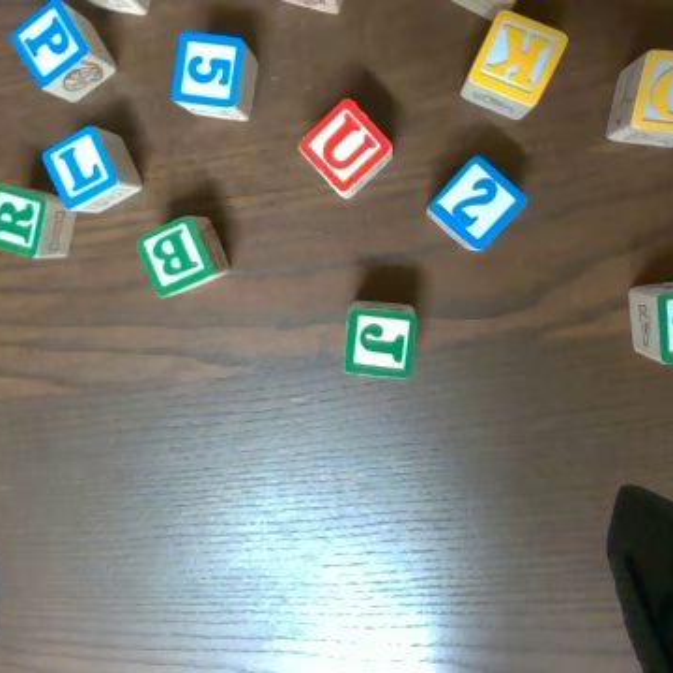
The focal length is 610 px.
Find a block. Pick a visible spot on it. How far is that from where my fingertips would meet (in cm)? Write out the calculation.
Where the fingertips would meet: pixel (278, 556), depth ≈ 9.5 cm
Block: pixel (524, 45), depth ≈ 24.2 cm
Ahead = object depth - fingertip depth = 24.2 - 9.5 = 14.7 cm
Right of the fingertips ≈ 9.8 cm
Down from the fingertips ≈ -15.1 cm
Distance = √(ahead² + right² + down²) = √(14.7² + 9.8² + (-15.1)²) = 23.2 cm
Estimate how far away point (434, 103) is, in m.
0.281
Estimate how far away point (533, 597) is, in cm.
30.7
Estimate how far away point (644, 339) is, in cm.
26.8
